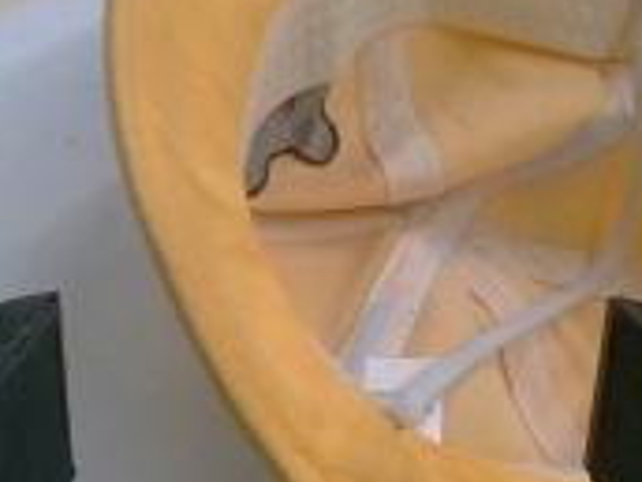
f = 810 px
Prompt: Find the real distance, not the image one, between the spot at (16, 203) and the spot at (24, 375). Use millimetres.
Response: 136 millimetres

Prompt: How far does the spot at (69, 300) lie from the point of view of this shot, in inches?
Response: 7.9 inches

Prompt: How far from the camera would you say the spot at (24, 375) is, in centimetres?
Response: 8.7 centimetres

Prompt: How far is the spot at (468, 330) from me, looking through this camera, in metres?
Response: 0.234 metres

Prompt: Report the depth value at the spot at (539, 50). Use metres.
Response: 0.245 metres

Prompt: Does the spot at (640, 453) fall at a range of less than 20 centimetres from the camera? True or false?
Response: true

